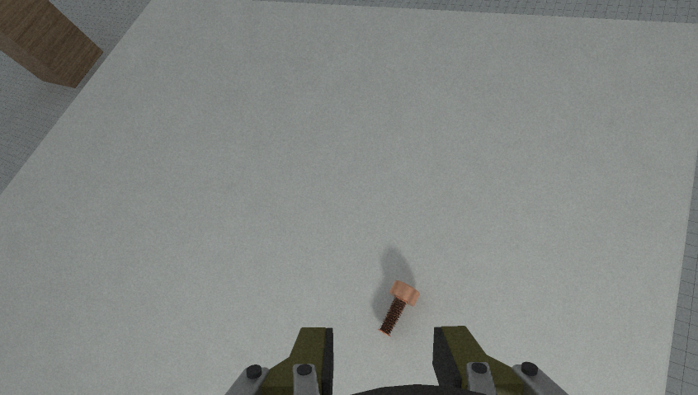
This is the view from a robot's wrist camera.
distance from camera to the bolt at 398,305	314 millimeters.
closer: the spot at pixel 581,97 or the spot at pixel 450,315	The spot at pixel 450,315.
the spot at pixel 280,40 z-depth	524 millimeters.
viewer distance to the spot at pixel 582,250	308 millimeters.
